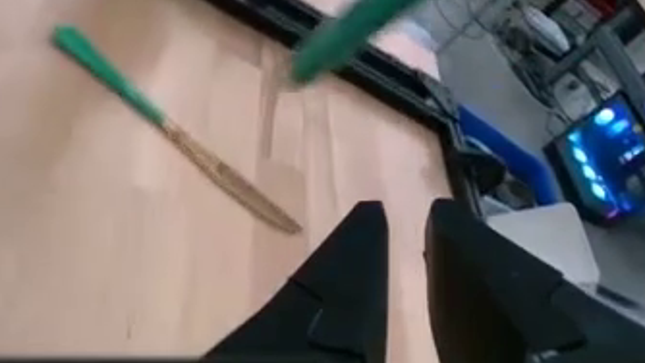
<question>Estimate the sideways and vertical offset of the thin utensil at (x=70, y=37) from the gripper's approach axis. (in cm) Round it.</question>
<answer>Move the gripper 20 centimeters left and 4 centimeters down.</answer>
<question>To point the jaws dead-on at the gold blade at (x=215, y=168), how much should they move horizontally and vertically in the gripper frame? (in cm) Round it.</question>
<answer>In the gripper's own frame, pointing the fingers straight at the gold blade at (x=215, y=168) calls for a shift of 10 centimeters left and 13 centimeters down.</answer>
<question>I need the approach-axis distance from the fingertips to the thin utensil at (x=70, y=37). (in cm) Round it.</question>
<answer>35 centimeters forward.</answer>
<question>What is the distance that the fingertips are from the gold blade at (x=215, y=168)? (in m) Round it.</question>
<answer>The gap is 0.37 meters.</answer>
